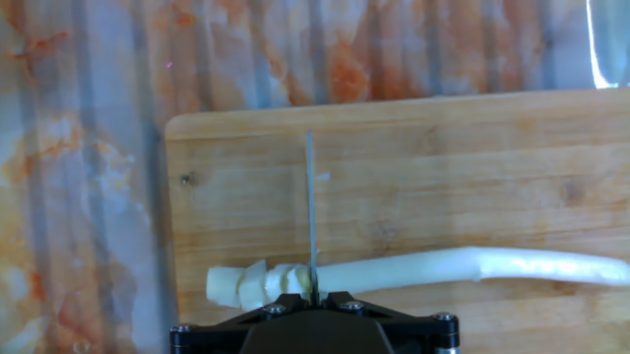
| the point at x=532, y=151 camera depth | 29.8 cm |
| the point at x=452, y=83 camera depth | 31.3 cm |
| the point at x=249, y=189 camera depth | 29.3 cm |
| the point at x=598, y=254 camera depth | 30.0 cm |
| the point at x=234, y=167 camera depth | 29.3 cm |
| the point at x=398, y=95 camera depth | 31.2 cm |
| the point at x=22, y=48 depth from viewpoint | 30.4 cm |
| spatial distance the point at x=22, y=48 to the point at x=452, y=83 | 29.8 cm |
